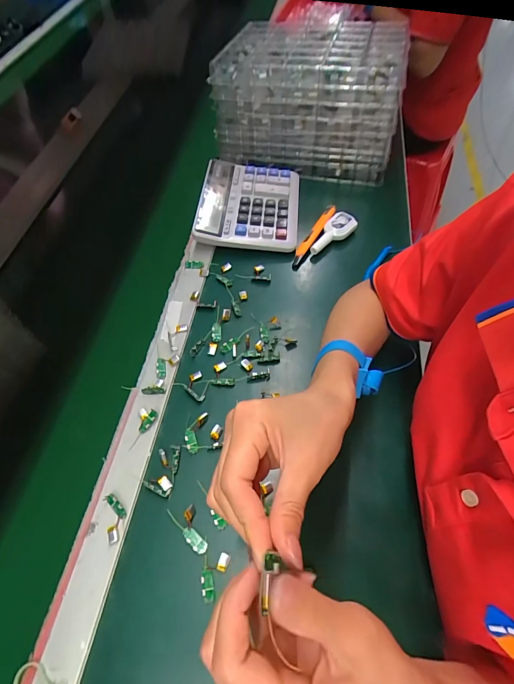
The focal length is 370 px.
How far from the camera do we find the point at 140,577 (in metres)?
0.353

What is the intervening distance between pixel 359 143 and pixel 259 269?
0.272 meters

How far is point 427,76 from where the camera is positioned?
839mm

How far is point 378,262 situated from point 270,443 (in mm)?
403

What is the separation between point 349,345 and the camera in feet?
1.076

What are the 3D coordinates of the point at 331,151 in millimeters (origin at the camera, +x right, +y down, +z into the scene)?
(124, -316, 620)

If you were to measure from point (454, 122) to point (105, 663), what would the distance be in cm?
132.0

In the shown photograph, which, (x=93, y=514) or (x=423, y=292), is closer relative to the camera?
(x=423, y=292)

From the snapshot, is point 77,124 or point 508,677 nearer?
point 508,677

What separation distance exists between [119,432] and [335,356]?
27.5 cm

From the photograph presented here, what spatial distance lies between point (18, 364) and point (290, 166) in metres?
0.522

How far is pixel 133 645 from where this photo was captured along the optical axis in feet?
1.085

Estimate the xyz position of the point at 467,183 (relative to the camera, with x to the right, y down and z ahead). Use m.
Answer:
(0.890, -0.673, 1.585)

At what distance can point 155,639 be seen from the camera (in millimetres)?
333

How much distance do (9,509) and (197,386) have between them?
14.54 inches

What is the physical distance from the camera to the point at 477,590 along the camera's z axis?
0.839ft

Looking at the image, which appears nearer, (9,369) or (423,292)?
(423,292)

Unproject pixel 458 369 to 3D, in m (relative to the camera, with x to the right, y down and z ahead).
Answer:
(0.155, 0.021, 0.289)

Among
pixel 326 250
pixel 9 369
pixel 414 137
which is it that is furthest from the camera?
pixel 414 137

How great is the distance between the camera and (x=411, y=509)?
1.273ft

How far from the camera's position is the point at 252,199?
0.593 meters

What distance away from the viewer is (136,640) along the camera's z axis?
333mm

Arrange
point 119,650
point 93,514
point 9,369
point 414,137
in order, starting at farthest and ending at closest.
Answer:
point 414,137 > point 9,369 > point 93,514 > point 119,650
